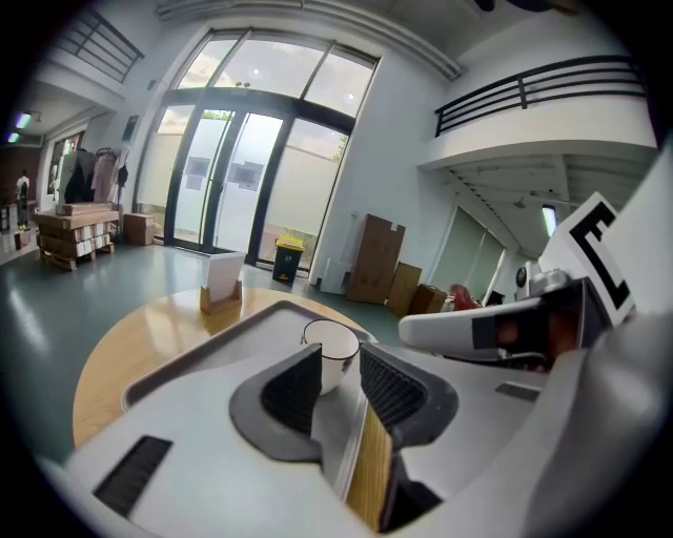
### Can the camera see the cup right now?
Yes

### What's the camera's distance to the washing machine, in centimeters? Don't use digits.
No washing machine in view

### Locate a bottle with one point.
No bottle in this image

